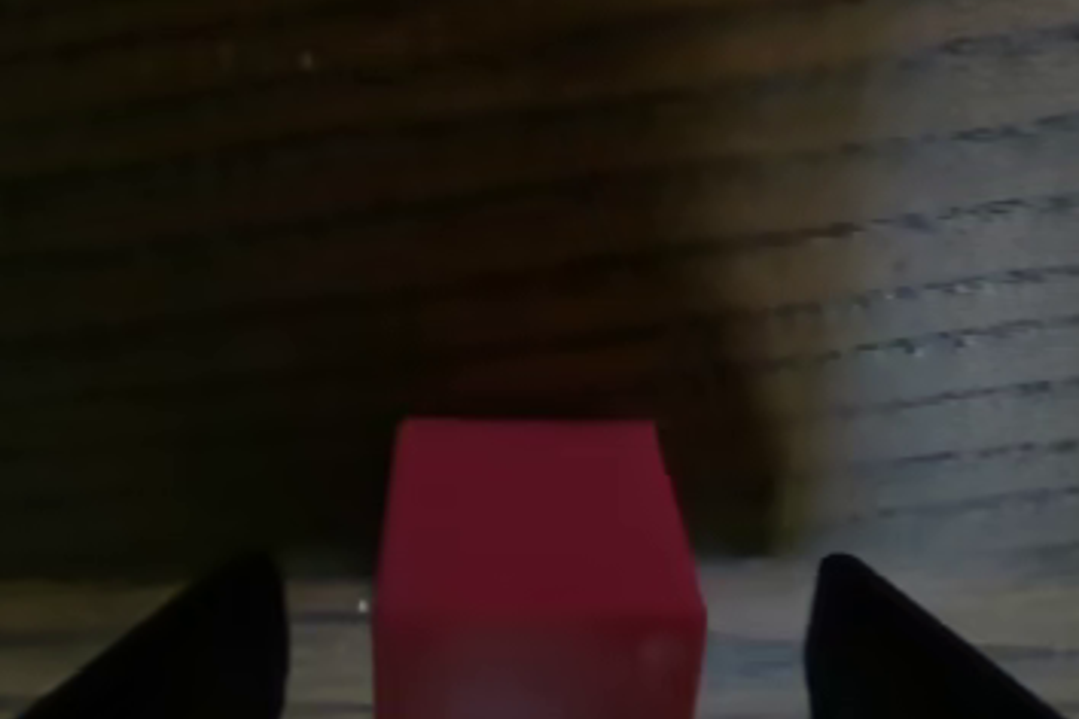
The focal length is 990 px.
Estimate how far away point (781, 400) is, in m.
0.10
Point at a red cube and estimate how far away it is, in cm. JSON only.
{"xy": [537, 610], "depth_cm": 7.2}
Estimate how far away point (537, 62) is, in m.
0.09
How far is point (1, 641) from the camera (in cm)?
10.6
